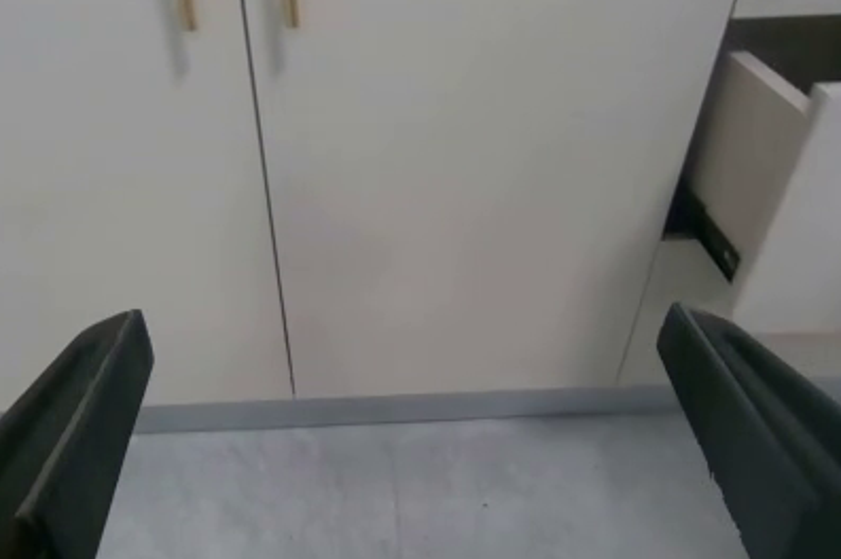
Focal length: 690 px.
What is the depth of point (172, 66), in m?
0.60
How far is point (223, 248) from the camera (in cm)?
73.5
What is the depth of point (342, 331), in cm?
82.3
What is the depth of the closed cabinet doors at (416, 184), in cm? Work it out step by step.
True size: about 40.9 cm
Opposite edges: (272, 184), (674, 184)
Apparent size = 674 - 272 = 402 px
Distance = focal length * true size / apparent size = 690 * 40.9 / 402 = 70.2 cm
